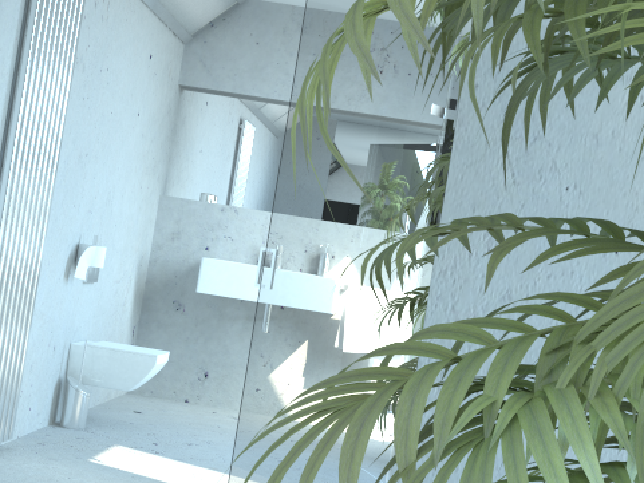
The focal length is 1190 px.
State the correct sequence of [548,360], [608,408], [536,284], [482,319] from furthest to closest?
[536,284] → [482,319] → [548,360] → [608,408]

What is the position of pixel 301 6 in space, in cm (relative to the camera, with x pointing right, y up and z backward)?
(-3, 39, -197)

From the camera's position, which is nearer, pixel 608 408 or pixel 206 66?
pixel 608 408

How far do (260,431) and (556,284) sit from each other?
54cm

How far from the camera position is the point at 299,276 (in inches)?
77.1

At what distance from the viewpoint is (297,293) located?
1.96 m

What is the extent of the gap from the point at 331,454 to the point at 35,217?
63 cm

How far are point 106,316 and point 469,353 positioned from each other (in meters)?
1.31

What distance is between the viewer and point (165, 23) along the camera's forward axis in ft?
6.52

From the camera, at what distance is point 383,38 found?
6.42ft

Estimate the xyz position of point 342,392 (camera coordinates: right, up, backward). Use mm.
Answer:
(13, -95, -747)

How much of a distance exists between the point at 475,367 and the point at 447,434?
5 cm

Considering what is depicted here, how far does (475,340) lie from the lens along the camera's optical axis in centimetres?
76

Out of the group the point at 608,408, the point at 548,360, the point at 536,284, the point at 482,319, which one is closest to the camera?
the point at 608,408

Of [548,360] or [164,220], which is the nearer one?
[548,360]

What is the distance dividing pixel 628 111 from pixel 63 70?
1.13 m

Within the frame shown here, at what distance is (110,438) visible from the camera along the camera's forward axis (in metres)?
1.97

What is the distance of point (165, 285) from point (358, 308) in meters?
0.32

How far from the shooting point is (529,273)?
1913mm

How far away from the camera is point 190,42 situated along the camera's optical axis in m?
1.98

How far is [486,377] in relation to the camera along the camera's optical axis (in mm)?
701

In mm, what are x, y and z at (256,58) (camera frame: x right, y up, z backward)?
(-108, 303, -1974)
